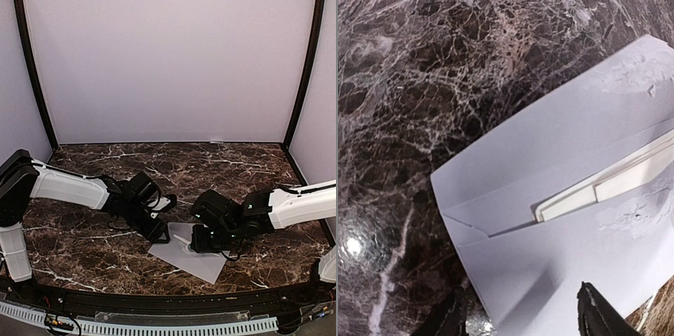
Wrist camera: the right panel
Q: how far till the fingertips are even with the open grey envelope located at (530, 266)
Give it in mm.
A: 14 millimetres.
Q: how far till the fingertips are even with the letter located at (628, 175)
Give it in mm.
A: 47 millimetres.
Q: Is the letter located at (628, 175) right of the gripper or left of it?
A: From what I can see, right.
